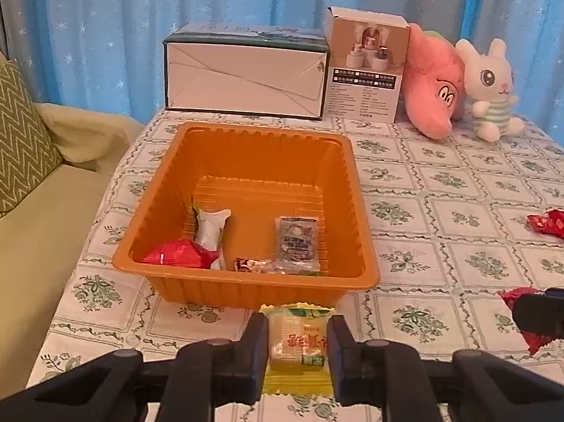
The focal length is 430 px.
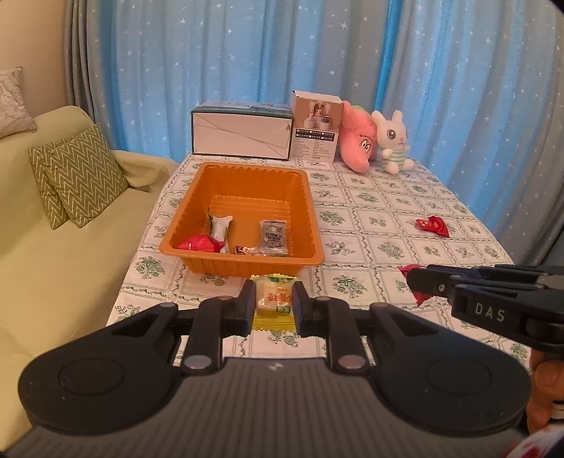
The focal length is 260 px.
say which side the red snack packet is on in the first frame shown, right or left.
Right.

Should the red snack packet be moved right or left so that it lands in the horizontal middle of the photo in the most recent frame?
Left.

